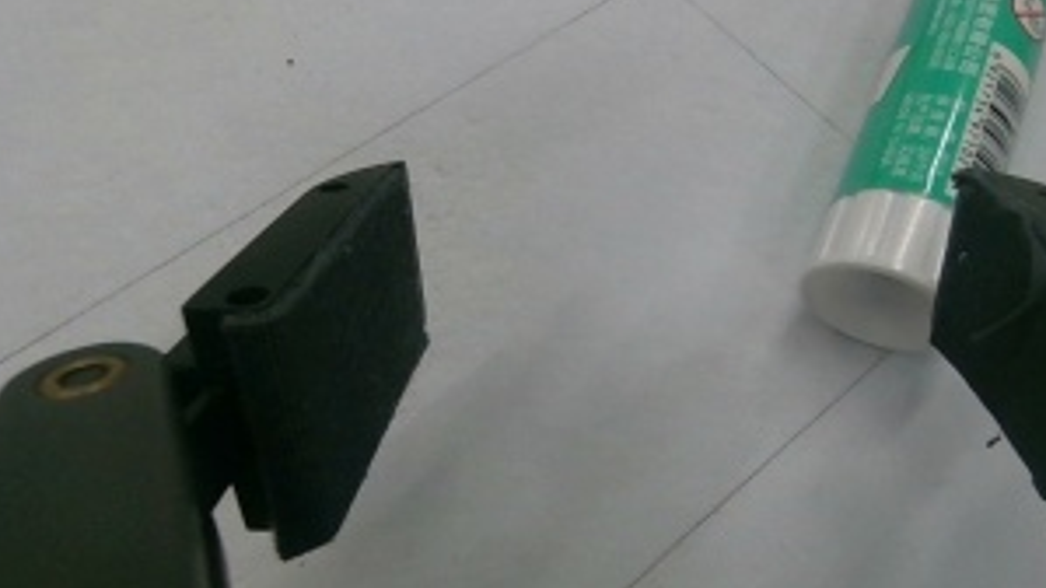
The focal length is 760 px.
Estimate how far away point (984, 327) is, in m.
0.088
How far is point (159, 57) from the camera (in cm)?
15.2
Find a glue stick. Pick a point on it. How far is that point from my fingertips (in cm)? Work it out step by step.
Where the fingertips would meet: at (663, 254), depth ≈ 10.8 cm
Glue stick: at (942, 127), depth ≈ 11.6 cm
Forward = object depth - fingertip depth = 11.6 - 10.8 = 0.8 cm
Right of the fingertips ≈ 4.3 cm
Down from the fingertips ≈ -2.0 cm
Total distance = √(forward² + right² + down²) = √(0.8² + 4.3² + (-2.0)²) = 4.8 cm
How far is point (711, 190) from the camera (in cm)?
14.1
